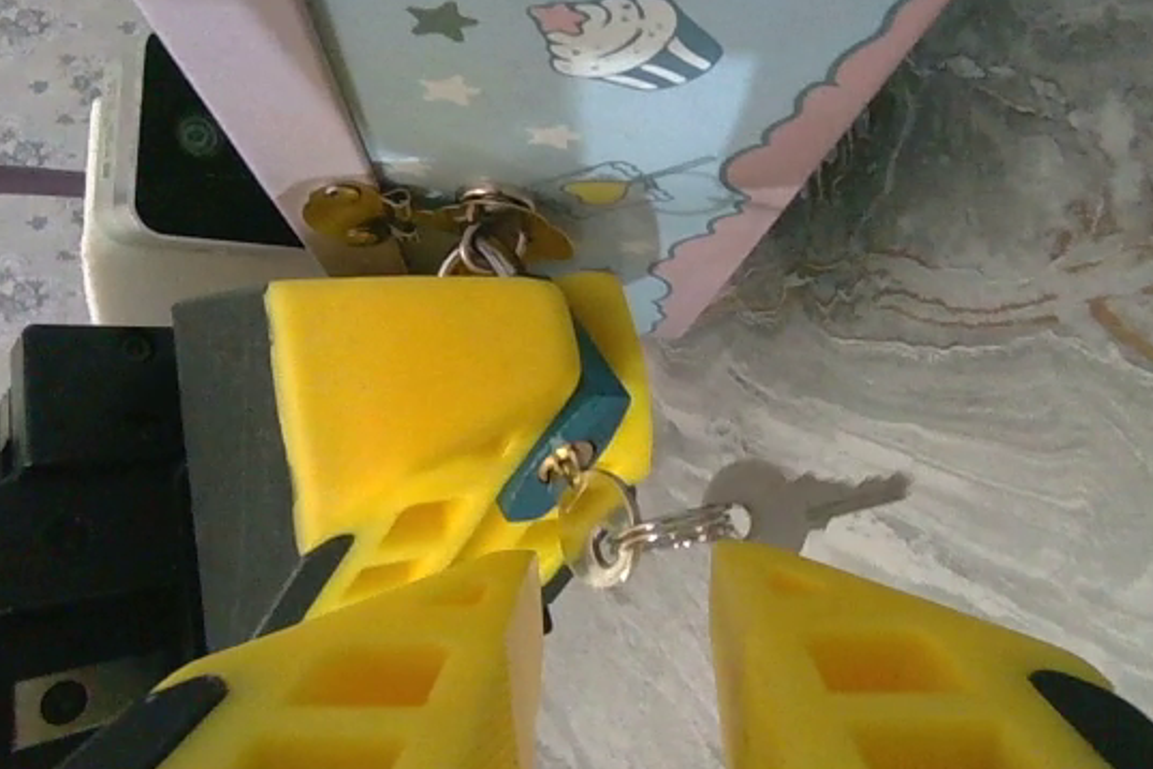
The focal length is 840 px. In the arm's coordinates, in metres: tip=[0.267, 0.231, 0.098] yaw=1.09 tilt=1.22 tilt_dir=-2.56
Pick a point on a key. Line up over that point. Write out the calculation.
Key: pixel (789, 505)
Where the gripper would land: (1129, 505)
Offset right in the image ≈ -0.087 m
Offset up in the image ≈ -0.021 m
Image right, in the arm's axes = (cos(yaw), sin(yaw)) = (cos(1.09), sin(1.09)) = (0.462, 0.887)
Image up, in the arm's axes = (-sin(yaw), cos(yaw)) = (-0.887, 0.462)
Move = offset right × image right + offset up × image up = -0.087 × (0.462, 0.887) + (-0.021) × (-0.887, 0.462) = (-0.022, -0.087) m
New position = tip + move = (0.267, 0.231) + (-0.022, -0.087) = (0.245, 0.144) m
Length of the move = √((-0.022)² + (-0.087)²) = 0.090 m
Lined up before moving (within 0.02 m)? 0.090 ≥ 0.02, so no
